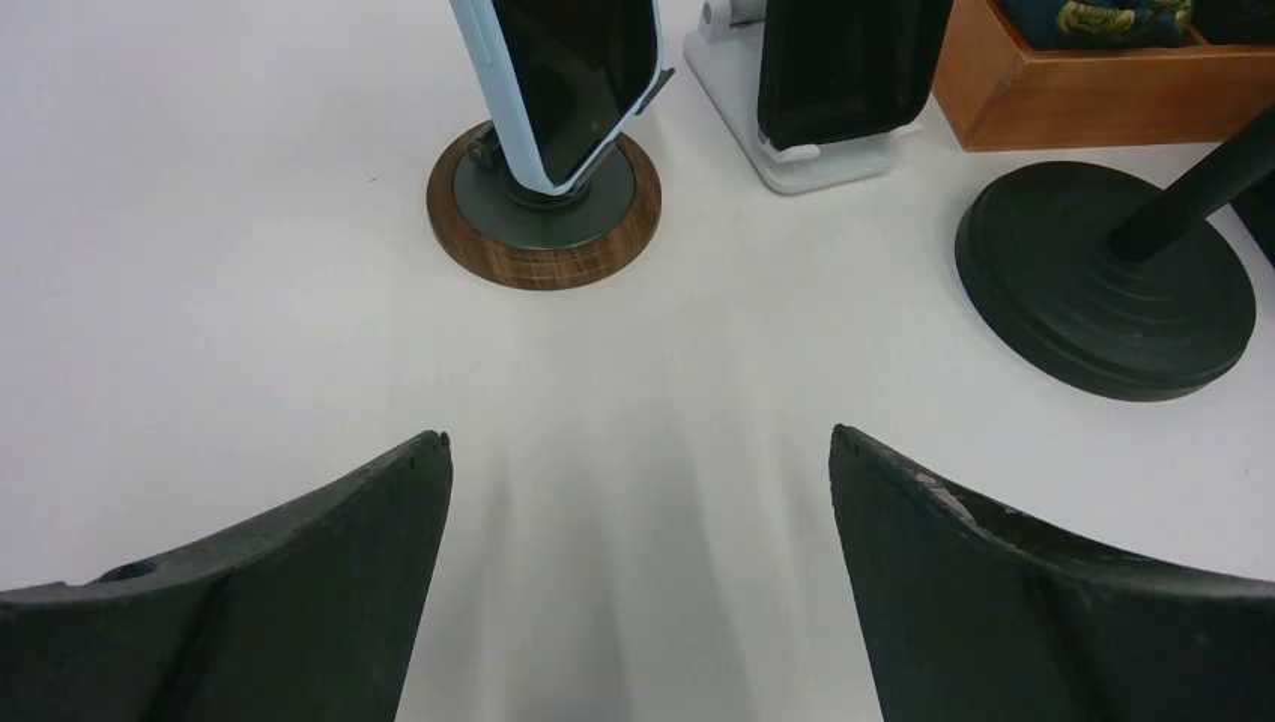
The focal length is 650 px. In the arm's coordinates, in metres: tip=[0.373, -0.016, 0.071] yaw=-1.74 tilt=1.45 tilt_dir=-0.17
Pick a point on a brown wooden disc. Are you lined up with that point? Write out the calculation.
Brown wooden disc: at (560, 269)
Spot straight below the gripper: (632, 529)
Gap right in the image ≈ -0.027 m
Gap up in the image ≈ 0.095 m
Image right, in the arm's axes = (cos(yaw), sin(yaw)) = (cos(-1.74), sin(-1.74)) = (-0.168, -0.986)
Image up, in the arm's axes = (-sin(yaw), cos(yaw)) = (0.986, -0.168)
Move = gap right × image right + gap up × image up = -0.027 × (-0.168, -0.986) + 0.095 × (0.986, -0.168) = (0.098, 0.011) m
Goal = tip + move = (0.373, -0.016) + (0.098, 0.011) = (0.471, -0.005) m
Distance to move = √(0.098² + 0.011²) = 0.099 m
Lined up (within 0.02 m)? 0.099 ≥ 0.02, so no
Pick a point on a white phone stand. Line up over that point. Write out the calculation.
White phone stand: at (799, 169)
Spot straight below the gripper: (632, 529)
Gap right in the image ≈ 0.069 m
Gap up in the image ≈ 0.153 m
Image right, in the arm's axes = (cos(yaw), sin(yaw)) = (cos(-1.74), sin(-1.74)) = (-0.168, -0.986)
Image up, in the arm's axes = (-sin(yaw), cos(yaw)) = (0.986, -0.168)
Move = gap right × image right + gap up × image up = 0.069 × (-0.168, -0.986) + 0.153 × (0.986, -0.168) = (0.139, -0.094) m
Goal = tip + move = (0.373, -0.016) + (0.139, -0.094) = (0.512, -0.110) m
Distance to move = √(0.139² + (-0.094)²) = 0.168 m
Already lined up (within 0.02 m)? 0.168 ≥ 0.02, so no
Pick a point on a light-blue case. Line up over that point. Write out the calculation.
Light-blue case: at (484, 30)
Spot straight below the gripper: (632, 529)
Gap right in the image ≈ -0.037 m
Gap up in the image ≈ 0.082 m
Image right, in the arm's axes = (cos(yaw), sin(yaw)) = (cos(-1.74), sin(-1.74)) = (-0.168, -0.986)
Image up, in the arm's axes = (-sin(yaw), cos(yaw)) = (0.986, -0.168)
Move = gap right × image right + gap up × image up = -0.037 × (-0.168, -0.986) + 0.082 × (0.986, -0.168) = (0.087, 0.023) m
Goal = tip + move = (0.373, -0.016) + (0.087, 0.023) = (0.460, 0.007) m
Distance to move = √(0.087² + 0.023²) = 0.090 m
Already lined up (within 0.02 m)? 0.090 ≥ 0.02, so no
